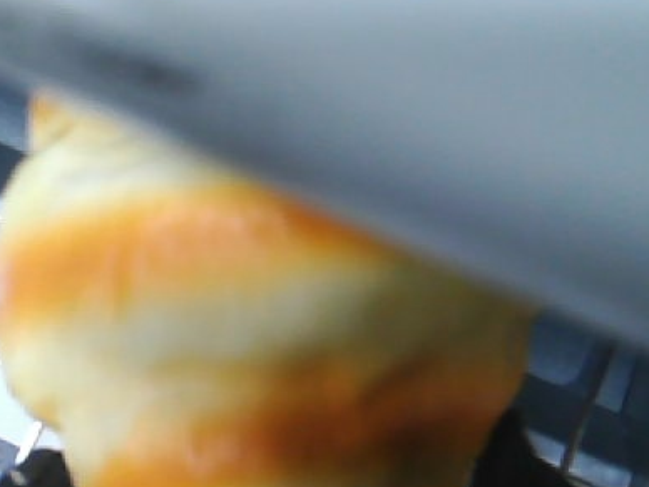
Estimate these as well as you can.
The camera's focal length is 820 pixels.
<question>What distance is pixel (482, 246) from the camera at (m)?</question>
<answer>Estimated at 0.092 metres.</answer>
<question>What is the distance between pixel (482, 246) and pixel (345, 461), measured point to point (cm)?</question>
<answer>I get 2.8 centimetres.</answer>
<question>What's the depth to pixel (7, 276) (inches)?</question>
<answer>Estimated at 3.7 inches.</answer>
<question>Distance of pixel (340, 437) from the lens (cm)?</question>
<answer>Roughly 8.9 centimetres.</answer>
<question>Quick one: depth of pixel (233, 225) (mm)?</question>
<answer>84 millimetres or so.</answer>
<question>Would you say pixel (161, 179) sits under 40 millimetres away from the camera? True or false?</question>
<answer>false</answer>
